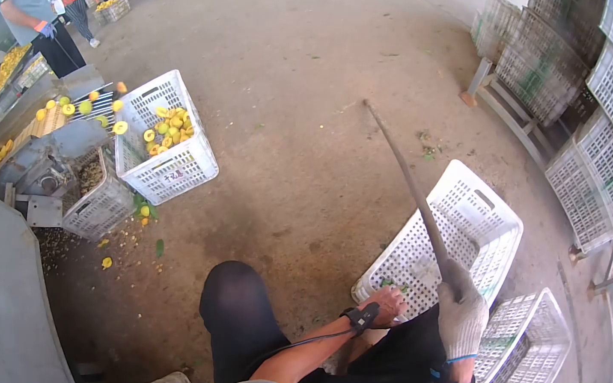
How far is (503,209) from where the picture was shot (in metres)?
0.723

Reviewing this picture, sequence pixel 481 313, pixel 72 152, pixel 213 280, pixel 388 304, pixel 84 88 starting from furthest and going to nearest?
pixel 84 88, pixel 72 152, pixel 388 304, pixel 213 280, pixel 481 313

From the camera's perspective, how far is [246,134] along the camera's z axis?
3.749 ft

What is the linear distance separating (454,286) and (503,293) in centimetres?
79.2

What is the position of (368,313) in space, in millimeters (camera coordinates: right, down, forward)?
(130, 240, 477)

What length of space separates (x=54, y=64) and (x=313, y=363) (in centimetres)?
198.3

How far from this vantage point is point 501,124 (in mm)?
1242

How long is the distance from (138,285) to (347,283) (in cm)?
79.3

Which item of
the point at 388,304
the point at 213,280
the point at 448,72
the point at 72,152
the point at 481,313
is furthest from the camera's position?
the point at 448,72

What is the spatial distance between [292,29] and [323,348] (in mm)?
1852

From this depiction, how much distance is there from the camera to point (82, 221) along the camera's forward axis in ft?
2.617

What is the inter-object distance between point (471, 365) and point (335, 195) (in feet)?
2.615

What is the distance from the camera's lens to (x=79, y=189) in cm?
98.0

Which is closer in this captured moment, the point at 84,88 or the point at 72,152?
the point at 72,152

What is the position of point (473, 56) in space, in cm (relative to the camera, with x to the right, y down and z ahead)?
(134.2, -105.1, 155.2)

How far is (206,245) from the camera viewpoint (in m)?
0.921

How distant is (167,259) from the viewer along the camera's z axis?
2.944 ft

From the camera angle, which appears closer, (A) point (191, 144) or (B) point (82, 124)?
(B) point (82, 124)

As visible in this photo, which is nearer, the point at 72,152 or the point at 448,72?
the point at 72,152

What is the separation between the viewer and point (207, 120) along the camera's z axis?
1206 millimetres

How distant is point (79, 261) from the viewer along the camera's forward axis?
2.808ft

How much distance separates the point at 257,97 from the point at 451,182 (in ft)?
3.220

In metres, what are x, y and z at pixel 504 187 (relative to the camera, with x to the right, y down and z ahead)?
(0.973, -0.031, 1.011)
